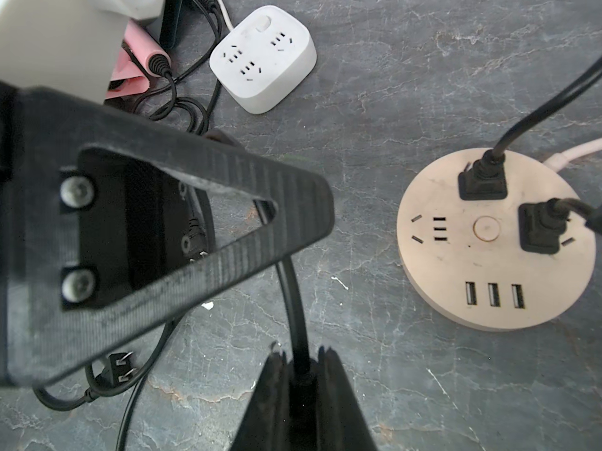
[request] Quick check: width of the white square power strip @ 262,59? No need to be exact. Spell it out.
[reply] Ten centimetres
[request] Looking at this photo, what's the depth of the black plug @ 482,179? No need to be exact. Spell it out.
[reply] Nineteen centimetres
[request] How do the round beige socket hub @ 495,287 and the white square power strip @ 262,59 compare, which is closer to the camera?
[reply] The round beige socket hub
